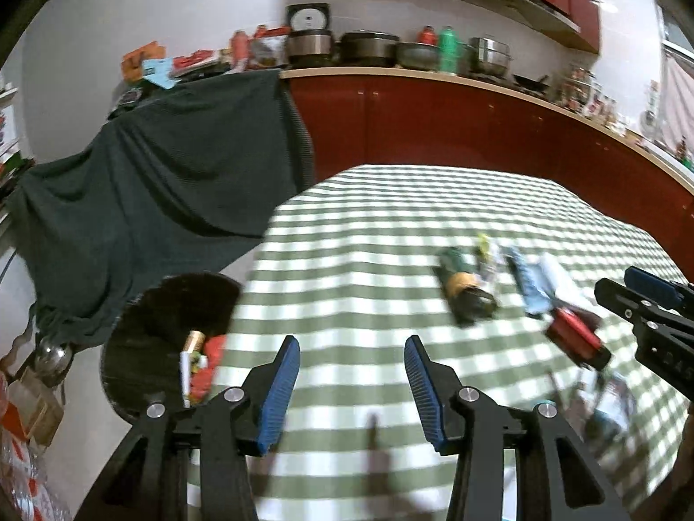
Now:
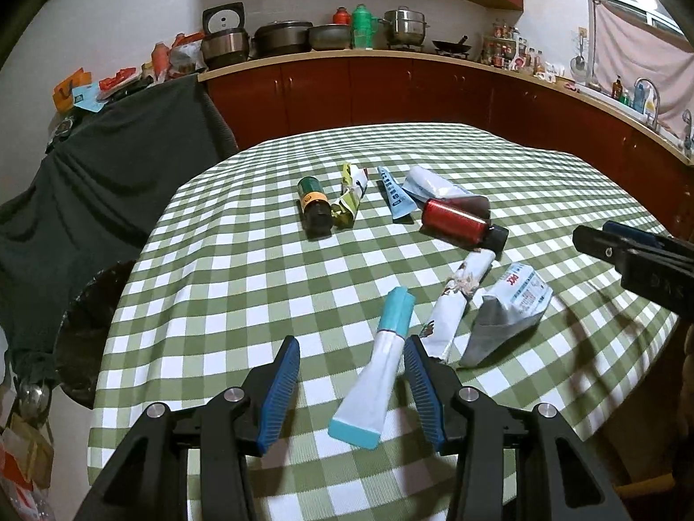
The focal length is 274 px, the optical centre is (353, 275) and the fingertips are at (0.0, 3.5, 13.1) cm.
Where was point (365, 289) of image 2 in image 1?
[511, 392]
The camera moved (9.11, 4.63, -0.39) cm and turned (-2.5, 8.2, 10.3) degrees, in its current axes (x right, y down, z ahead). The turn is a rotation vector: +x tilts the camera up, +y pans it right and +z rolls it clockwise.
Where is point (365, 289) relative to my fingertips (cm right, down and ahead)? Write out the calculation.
Same point in image 1: (511, 392)
Lens distortion: too large to triangulate
Depth ≈ 17.7 cm
Right of the camera = (x - centre x) · depth / focal length = (365 - 353) · 17.7 / 274 = 0.8 cm
Down from the camera = (y - centre y) · depth / focal length = (289 - 275) · 17.7 / 274 = 0.9 cm
From the fingertips = (right, down, depth) - fingertips = (0.8, 0.9, 17.7) - (0.0, 3.5, 13.1) = (0.8, -2.6, 4.6) cm
Between the fingers? no
